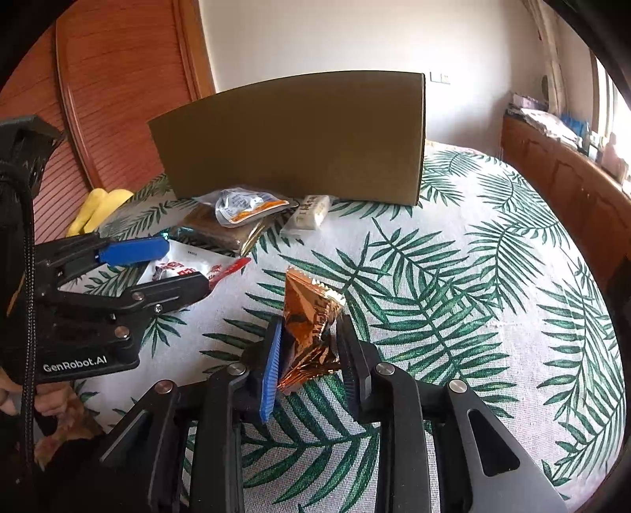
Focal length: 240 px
Input: How much distance separates the camera from the surface at x=426, y=309?
Output: 13.0 centimetres
Input: What is the depth value of the surface at x=109, y=338?
Output: 6.9 centimetres
Input: Compute the depth of the surface at x=373, y=285 in camera coordinates.
Output: 14.9 centimetres
Input: Say the depth of the surface at x=334, y=304.
Output: 11.3 centimetres
Input: what is distance of the surface at x=246, y=318 to the camera
Output: 14.3 centimetres
Input: Of the surface at x=128, y=106 and the surface at x=449, y=355, which lies nearer to the camera?
Output: the surface at x=449, y=355
Input: dist the surface at x=246, y=318 to the surface at x=426, y=309?
Output: 10.9 centimetres
